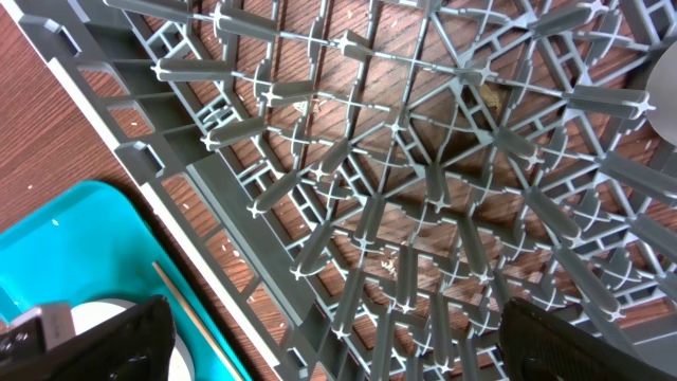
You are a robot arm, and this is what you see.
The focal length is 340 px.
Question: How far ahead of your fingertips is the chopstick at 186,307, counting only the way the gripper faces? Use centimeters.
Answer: Roughly 22.2 centimeters ahead of the tips.

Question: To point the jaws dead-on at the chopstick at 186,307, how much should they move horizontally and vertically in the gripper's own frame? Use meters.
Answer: You'd move 0.170 meters to the left and 0.210 meters down.

